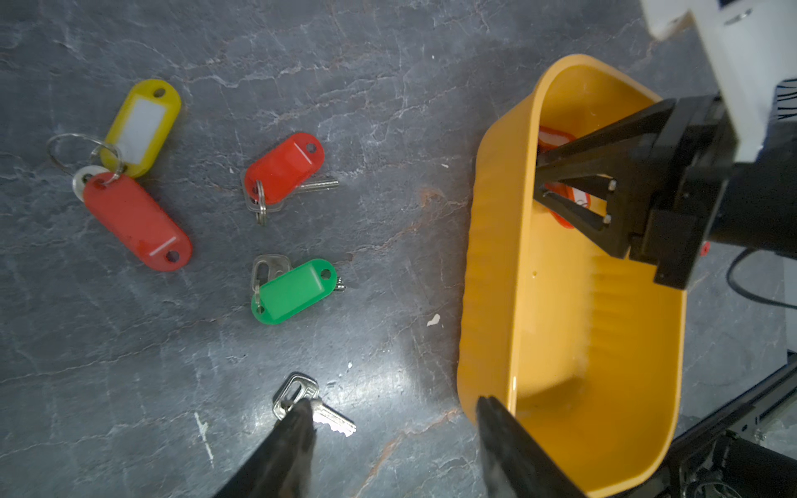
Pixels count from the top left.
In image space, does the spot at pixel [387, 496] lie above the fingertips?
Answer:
No.
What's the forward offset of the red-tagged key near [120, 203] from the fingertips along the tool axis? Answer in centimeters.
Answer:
Approx. 6.0 centimeters.
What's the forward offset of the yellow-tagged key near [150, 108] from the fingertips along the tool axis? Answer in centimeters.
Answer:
Approx. 8.6 centimeters.
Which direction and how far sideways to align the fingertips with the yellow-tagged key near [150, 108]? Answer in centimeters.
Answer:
My estimate is 11.7 centimeters left.
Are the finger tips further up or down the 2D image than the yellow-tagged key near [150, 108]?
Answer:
In the 2D image, the finger tips appear further down.
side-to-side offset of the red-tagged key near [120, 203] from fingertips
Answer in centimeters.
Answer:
Just about 12.5 centimeters left.
